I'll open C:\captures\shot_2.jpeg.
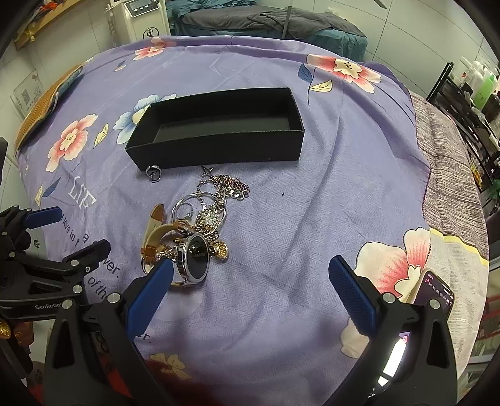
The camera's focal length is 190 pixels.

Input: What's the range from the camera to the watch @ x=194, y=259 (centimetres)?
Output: The watch @ x=194, y=259 sits about 13.7 cm away.
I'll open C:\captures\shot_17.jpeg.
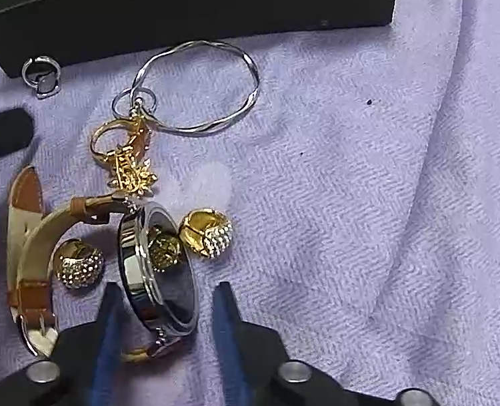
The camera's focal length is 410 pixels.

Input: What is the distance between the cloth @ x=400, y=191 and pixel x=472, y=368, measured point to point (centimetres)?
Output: The distance is about 6.4 cm.
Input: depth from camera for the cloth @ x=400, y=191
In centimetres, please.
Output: 13.5 cm from the camera.
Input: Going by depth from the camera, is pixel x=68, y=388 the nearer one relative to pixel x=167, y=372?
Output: Yes.
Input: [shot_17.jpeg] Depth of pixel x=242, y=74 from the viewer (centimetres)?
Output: Looks like 16.4 cm.
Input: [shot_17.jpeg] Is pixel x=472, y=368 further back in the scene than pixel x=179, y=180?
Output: No.
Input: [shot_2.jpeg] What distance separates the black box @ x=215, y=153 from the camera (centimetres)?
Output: Roughly 19.4 cm.
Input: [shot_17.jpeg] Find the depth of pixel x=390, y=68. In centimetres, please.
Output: Somewhere near 15.8 cm.
